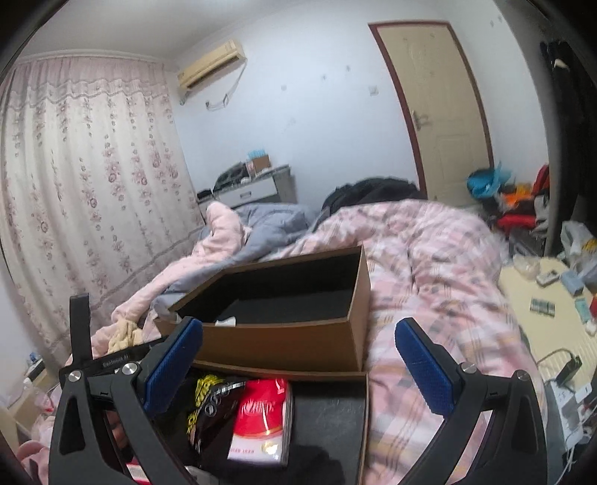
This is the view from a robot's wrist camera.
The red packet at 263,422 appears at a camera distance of 6.9 in.
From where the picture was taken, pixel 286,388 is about 8.4 in away.
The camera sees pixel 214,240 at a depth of 27.5 in.
